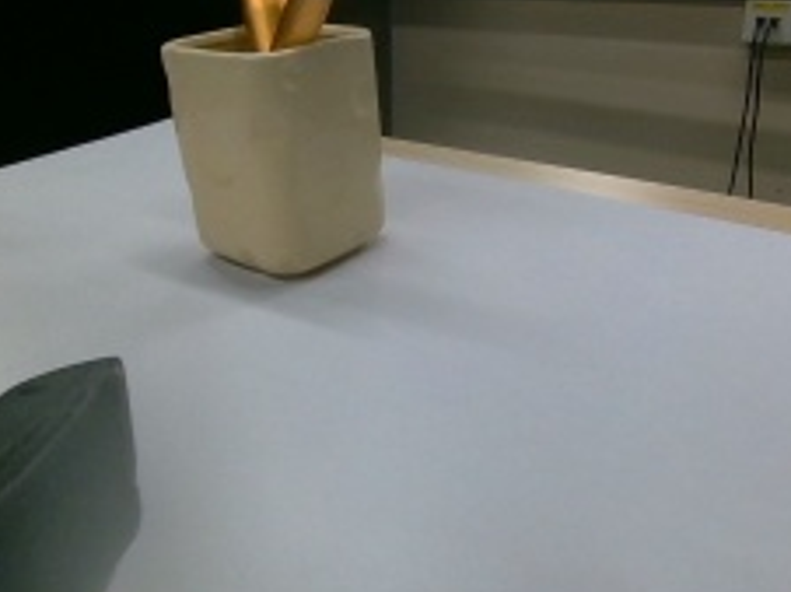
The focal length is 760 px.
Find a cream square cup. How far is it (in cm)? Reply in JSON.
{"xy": [274, 110], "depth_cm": 33.5}
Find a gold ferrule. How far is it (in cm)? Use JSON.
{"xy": [306, 8], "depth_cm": 38.4}
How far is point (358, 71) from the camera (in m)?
0.362
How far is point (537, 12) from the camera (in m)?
1.519
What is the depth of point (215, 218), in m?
0.381
